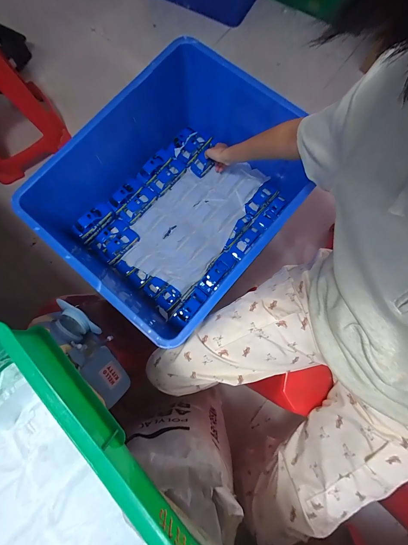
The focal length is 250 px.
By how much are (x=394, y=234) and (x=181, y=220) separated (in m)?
0.585

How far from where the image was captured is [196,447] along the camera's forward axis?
1.599ft

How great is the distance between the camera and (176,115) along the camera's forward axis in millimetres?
772

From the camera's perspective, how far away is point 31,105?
0.998 metres

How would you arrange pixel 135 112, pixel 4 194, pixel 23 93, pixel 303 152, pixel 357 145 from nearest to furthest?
1. pixel 357 145
2. pixel 303 152
3. pixel 135 112
4. pixel 23 93
5. pixel 4 194

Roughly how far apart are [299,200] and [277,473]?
58.1 centimetres

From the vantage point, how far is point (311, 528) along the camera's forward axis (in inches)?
18.05

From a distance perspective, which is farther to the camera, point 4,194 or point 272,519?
point 4,194

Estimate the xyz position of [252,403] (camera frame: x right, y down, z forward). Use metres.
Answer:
(0.188, 0.519, 0.991)

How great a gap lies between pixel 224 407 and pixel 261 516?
443mm

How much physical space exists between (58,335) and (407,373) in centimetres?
59.4

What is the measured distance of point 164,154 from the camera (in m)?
0.809

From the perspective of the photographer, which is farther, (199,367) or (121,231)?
(121,231)

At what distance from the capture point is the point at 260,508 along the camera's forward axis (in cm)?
54.5

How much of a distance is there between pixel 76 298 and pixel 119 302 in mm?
312

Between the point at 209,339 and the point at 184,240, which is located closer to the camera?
the point at 209,339

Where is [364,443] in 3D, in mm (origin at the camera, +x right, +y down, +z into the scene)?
(272, 292, 432)

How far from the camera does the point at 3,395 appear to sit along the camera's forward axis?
11.31 inches

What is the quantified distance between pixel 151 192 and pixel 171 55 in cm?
34.4

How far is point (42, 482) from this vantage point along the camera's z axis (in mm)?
248

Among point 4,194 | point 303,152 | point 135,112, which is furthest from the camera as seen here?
point 4,194

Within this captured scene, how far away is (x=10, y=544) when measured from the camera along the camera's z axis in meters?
0.232

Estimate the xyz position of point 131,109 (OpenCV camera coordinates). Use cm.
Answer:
(-18.8, -41.6, 63.0)
